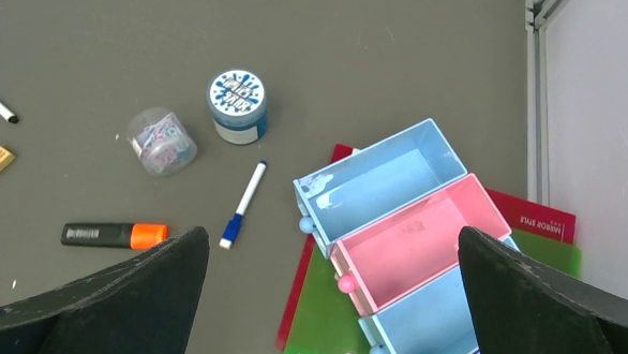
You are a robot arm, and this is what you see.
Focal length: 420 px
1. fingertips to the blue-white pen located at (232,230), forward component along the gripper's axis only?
17.5cm
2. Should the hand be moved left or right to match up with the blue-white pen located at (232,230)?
left
